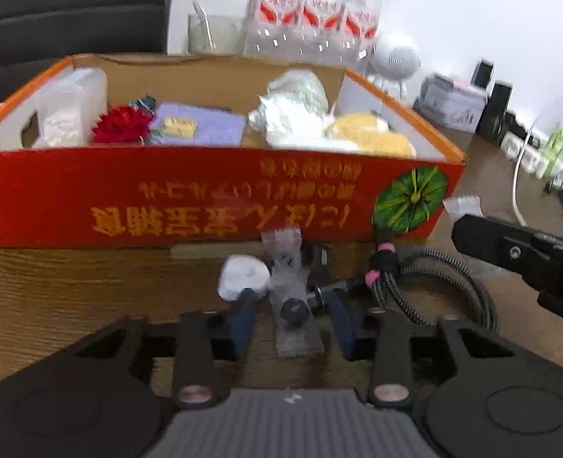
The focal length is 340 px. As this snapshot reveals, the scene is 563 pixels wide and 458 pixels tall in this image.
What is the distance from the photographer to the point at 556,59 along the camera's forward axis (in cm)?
51.5

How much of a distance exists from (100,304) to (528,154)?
595 mm

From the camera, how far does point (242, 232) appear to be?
0.646 ft

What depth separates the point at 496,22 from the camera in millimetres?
458

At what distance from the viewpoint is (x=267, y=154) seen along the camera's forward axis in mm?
164

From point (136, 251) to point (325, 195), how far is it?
11.6cm

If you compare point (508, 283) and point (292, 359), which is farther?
point (508, 283)

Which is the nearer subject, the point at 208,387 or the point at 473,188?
the point at 208,387

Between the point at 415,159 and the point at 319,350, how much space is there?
12.3 cm

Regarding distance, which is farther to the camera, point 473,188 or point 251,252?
point 473,188

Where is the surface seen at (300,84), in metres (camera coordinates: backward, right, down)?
(-0.308, 0.018, -0.141)

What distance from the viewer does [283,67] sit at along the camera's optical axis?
13.49 inches

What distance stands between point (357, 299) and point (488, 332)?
0.110m

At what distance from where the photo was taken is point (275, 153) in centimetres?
16.4

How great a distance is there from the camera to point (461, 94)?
18.86 inches

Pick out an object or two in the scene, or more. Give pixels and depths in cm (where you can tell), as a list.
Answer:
- coiled braided cable (431,286)
- white cap (242,274): 17.7 cm
- red cardboard box (161,200): 16.7 cm
- clear-wrapped dark candy (292,308)

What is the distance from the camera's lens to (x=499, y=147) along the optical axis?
1.628 ft

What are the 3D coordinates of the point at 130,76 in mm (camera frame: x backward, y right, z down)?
(-307, -164, -161)
